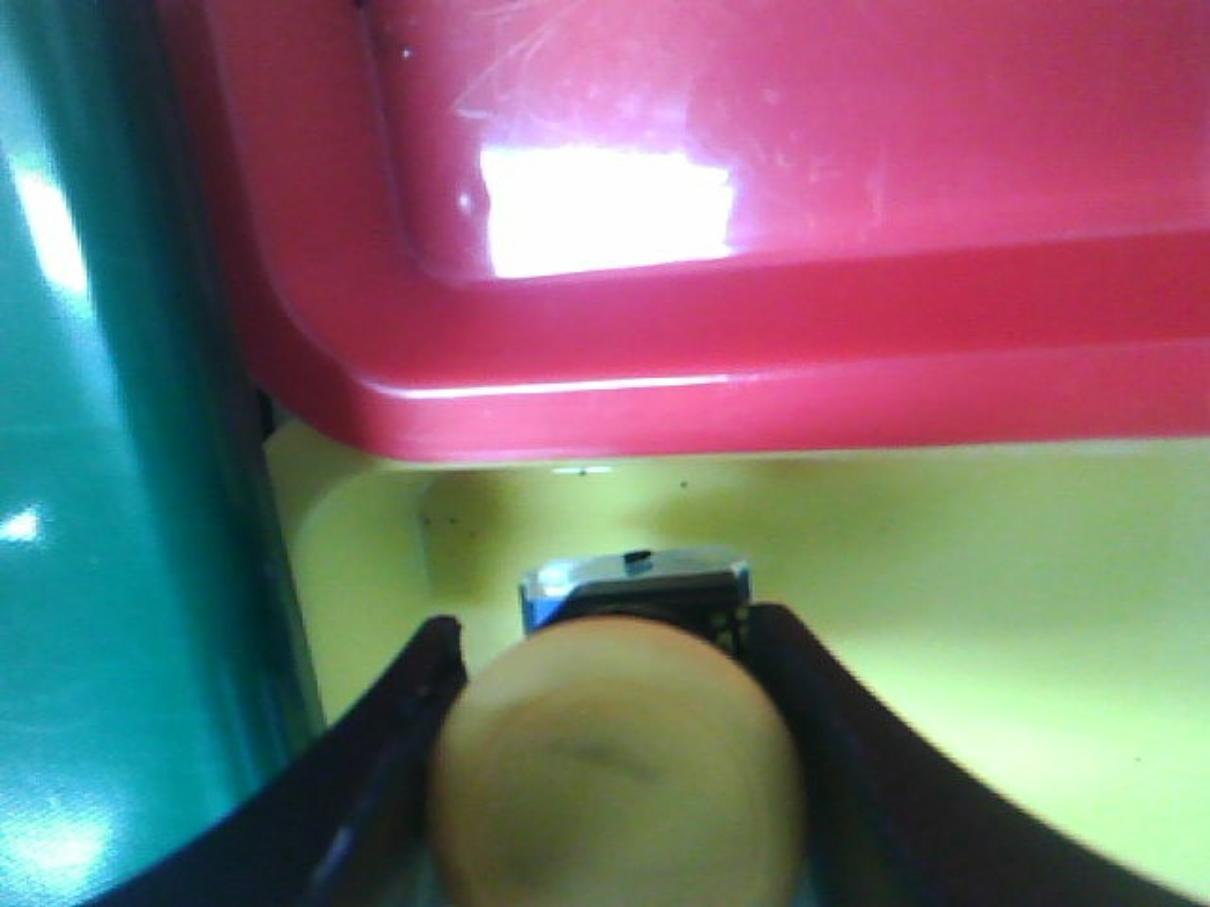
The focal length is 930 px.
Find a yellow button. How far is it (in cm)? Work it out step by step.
Position in the image: (615, 758)
Edge pixels: (433, 761), (796, 761)
Size in the image = 796 - 433 = 363 px
Real size ≈ 3.5 cm
Depth = focal length * real size / size in the image = 930 * 3.5 / 363 = 9.0 cm
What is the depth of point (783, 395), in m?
0.137
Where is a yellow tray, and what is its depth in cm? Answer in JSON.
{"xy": [984, 626], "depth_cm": 17.4}
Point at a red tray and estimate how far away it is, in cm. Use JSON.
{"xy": [795, 227], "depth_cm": 15.8}
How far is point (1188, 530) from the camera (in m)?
0.162
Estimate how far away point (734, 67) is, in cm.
15.3
